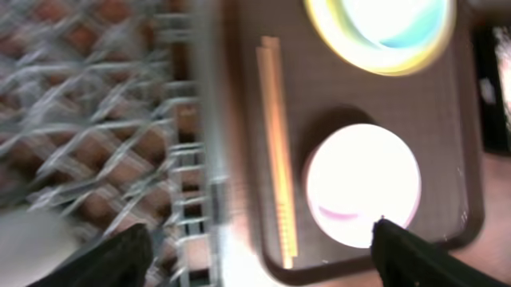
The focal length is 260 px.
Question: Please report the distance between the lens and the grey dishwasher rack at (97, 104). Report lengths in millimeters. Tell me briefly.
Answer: The grey dishwasher rack at (97, 104) lies at roughly 239 mm from the camera.

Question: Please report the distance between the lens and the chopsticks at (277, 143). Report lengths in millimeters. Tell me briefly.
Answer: The chopsticks at (277, 143) lies at roughly 280 mm from the camera.

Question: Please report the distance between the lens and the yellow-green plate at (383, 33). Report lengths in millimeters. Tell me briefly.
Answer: The yellow-green plate at (383, 33) lies at roughly 307 mm from the camera.

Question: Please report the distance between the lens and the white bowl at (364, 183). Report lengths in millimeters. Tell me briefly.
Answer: The white bowl at (364, 183) lies at roughly 296 mm from the camera.

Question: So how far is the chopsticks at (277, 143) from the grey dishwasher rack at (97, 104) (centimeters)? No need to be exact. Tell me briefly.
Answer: Going straight from the chopsticks at (277, 143) to the grey dishwasher rack at (97, 104) covers 18 cm.

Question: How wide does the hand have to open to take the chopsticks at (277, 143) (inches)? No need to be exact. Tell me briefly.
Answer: The width across the chopsticks at (277, 143) works out to 1 in.

